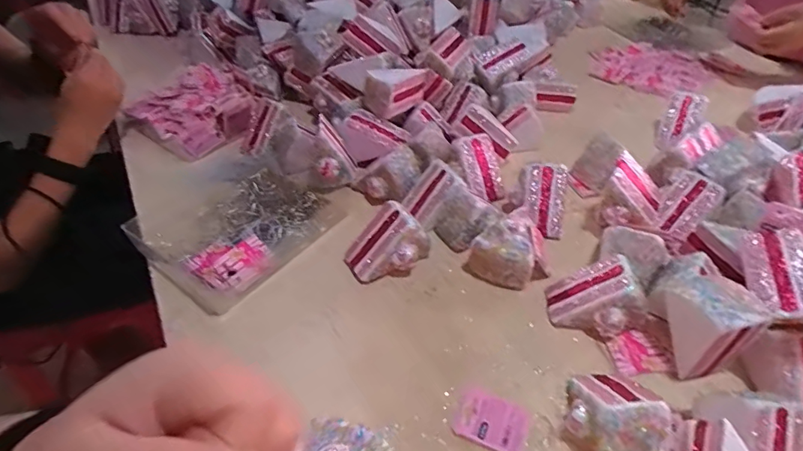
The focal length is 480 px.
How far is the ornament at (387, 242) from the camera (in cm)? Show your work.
Edge pixels: (355, 278), (416, 220)
True size ≈ 9.2 cm
Size in pixels = √((416 − 355)² + (278 − 220)²) = 84 px
Distance from the camera = focal length × true size ÷ size in pixels = 480 × 9.2 ÷ 84 = 52.6 cm
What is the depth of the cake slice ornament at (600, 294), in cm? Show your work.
Edge pixels: (550, 323), (637, 279)
True size ≈ 9.5 cm
Size in pixels = √((637 − 550)² + (323 − 279)²) = 97 px
Distance from the camera = focal length × true size ÷ size in pixels = 480 × 9.5 ÷ 97 = 47.0 cm
